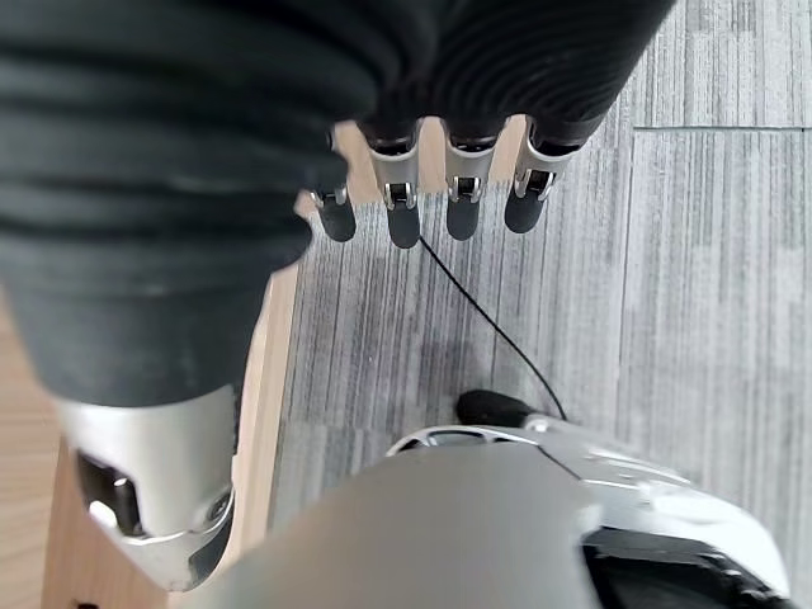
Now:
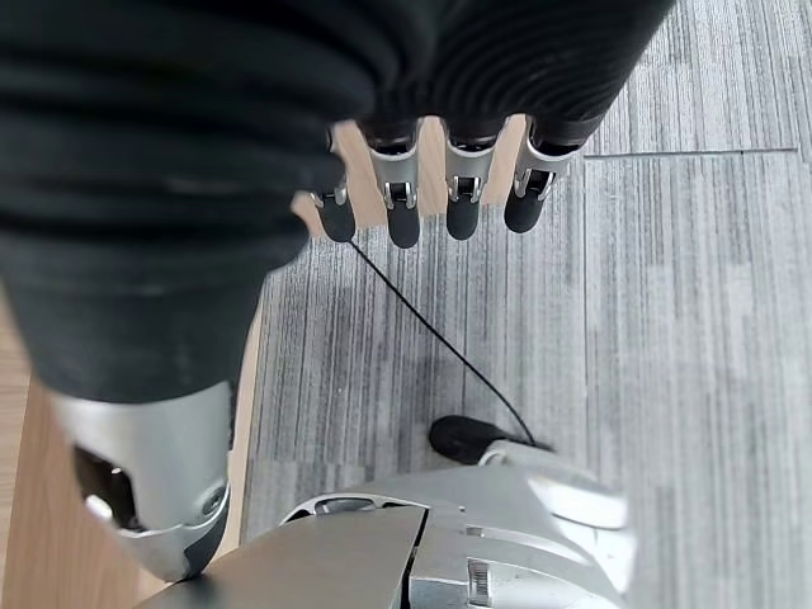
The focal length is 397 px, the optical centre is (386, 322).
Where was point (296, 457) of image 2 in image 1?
[326, 421]
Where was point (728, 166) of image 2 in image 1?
[787, 144]
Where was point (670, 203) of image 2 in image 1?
[723, 181]
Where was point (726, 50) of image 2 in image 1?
[793, 18]
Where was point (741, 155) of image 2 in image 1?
[802, 133]
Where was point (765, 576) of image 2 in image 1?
[788, 564]
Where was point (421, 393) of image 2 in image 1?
[450, 366]
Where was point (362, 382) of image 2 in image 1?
[392, 353]
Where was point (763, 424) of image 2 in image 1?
[800, 414]
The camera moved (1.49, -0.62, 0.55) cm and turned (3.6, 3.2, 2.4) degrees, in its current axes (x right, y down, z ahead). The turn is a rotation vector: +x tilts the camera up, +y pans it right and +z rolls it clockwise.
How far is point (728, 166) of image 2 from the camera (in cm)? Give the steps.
Match in image 1: (787, 144)
Lens distortion: small
Without the rotation = (787, 144) rotated by (-3.6, -3.2, -2.4) degrees = (729, 167)
Shift in x = 729 − 728 = 1 px, too small to triangulate
Depth by eye ≈ 60.8 cm
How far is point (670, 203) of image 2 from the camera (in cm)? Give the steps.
Match in image 1: (723, 181)
Lens distortion: small
Without the rotation = (723, 181) rotated by (-3.6, -3.2, -2.4) degrees = (675, 201)
Shift in x = 675 − 670 = 5 px, too small to triangulate
Depth by eye ≈ 61.0 cm
